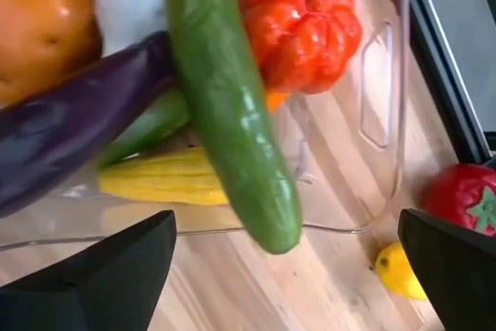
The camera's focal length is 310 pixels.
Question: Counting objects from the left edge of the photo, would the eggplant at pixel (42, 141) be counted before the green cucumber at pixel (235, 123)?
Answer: yes

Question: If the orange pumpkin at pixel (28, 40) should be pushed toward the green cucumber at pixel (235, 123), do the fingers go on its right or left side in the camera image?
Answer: left

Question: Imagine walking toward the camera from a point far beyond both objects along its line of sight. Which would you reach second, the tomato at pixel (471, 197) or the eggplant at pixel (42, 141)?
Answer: the eggplant

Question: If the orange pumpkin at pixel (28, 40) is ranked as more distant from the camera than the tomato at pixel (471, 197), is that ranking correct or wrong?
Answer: wrong

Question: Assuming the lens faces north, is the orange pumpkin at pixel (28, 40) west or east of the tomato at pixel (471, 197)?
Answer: west

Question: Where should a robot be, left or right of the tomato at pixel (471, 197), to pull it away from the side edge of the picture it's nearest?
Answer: left

